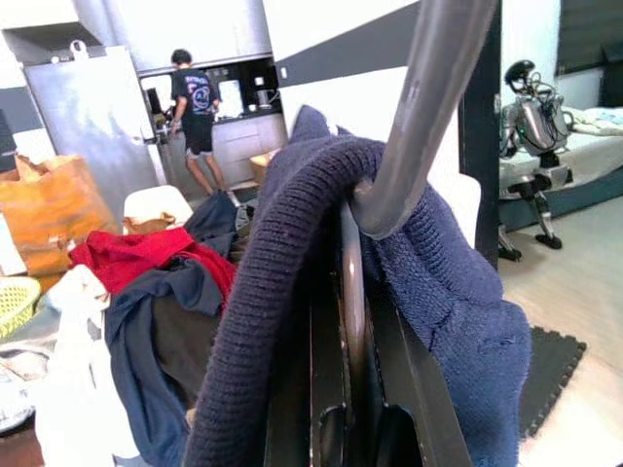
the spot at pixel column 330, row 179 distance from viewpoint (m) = 0.075
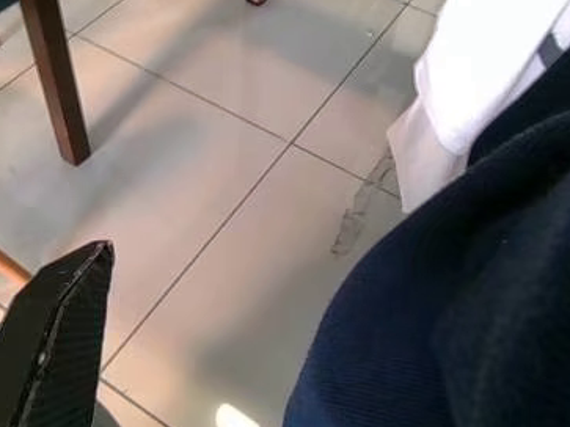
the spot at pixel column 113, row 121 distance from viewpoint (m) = 1.167
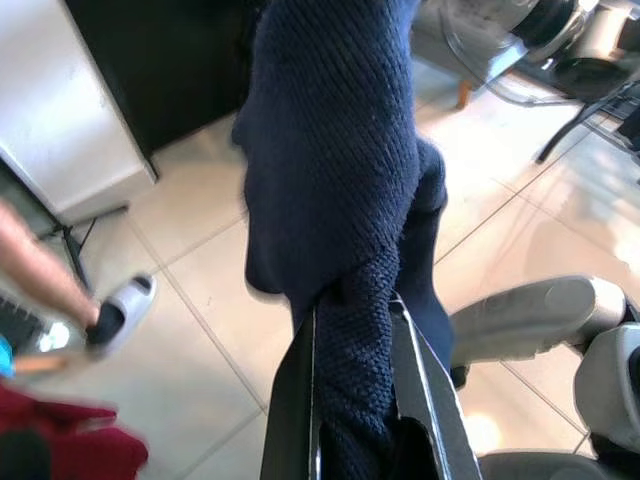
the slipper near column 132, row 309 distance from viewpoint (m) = 1.032
